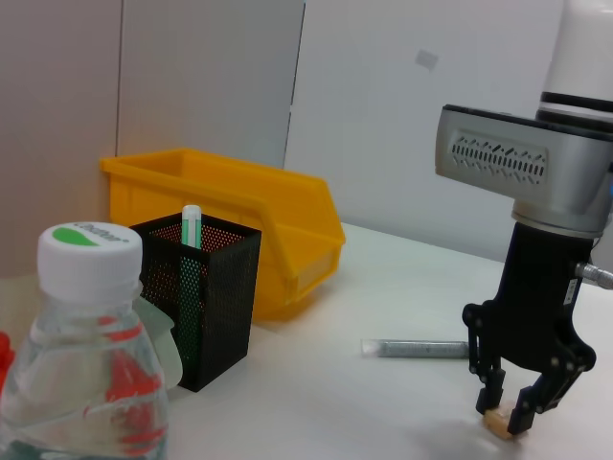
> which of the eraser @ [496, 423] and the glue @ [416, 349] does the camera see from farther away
The glue sits farther back.
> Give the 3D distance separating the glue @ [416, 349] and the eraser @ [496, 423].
About 10.7 cm, straight-line.
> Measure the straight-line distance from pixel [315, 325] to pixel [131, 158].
roughly 25.0 cm
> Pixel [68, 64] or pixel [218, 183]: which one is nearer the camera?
Should be pixel [68, 64].
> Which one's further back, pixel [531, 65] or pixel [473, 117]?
Pixel [531, 65], I'd say.
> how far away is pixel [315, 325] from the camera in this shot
Estimated at 55.8 cm.
